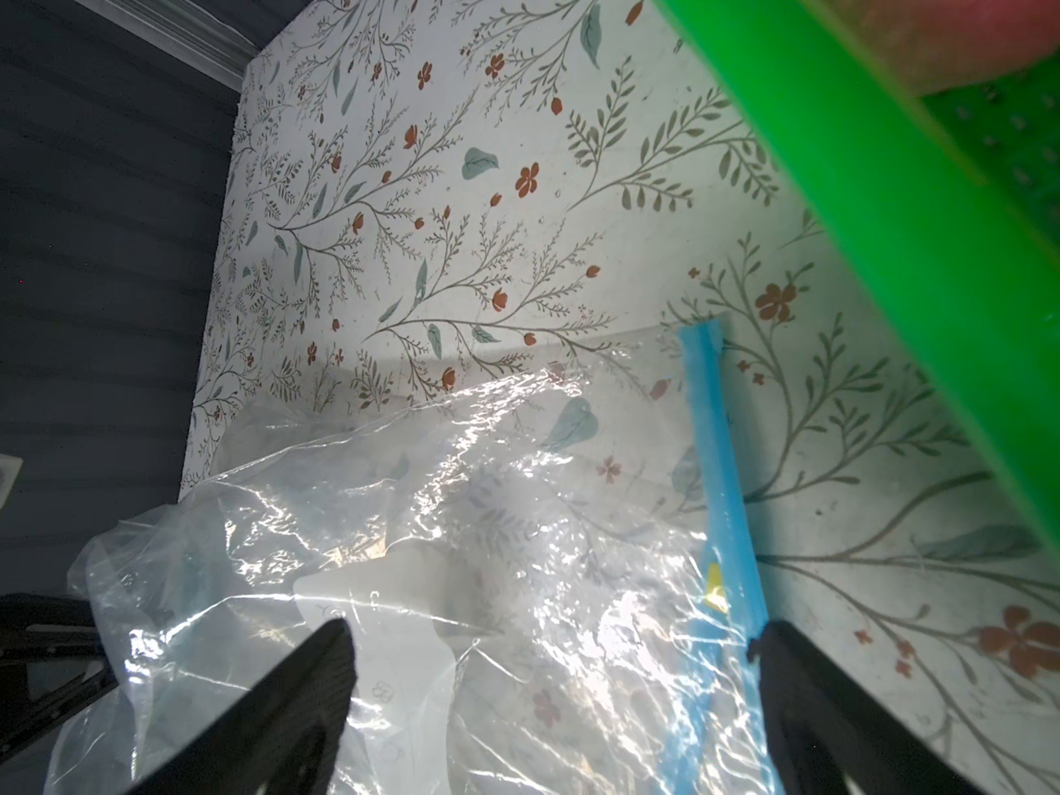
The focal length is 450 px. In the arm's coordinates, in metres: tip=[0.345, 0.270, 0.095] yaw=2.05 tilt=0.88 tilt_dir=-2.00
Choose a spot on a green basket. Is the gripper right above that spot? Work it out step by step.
Green basket: pixel (1029, 167)
Spot straight below the gripper: (700, 580)
Error right in the picture ≈ 0.097 m
Error up in the picture ≈ 0.109 m
Picture right, in the arm's axes = (cos(yaw), sin(yaw)) = (cos(2.05), sin(2.05)) = (-0.461, 0.887)
Picture up, in the arm's axes = (-sin(yaw), cos(yaw)) = (-0.887, -0.461)
Move = error right × picture right + error up × picture up = 0.097 × (-0.461, 0.887) + 0.109 × (-0.887, -0.461) = (-0.141, 0.036) m
Target = tip + move = (0.345, 0.270) + (-0.141, 0.036) = (0.204, 0.306) m
Length of the move = √((-0.141)² + 0.036²) = 0.146 m
Lined up (within 0.02 m)? 0.146 ≥ 0.02, so no
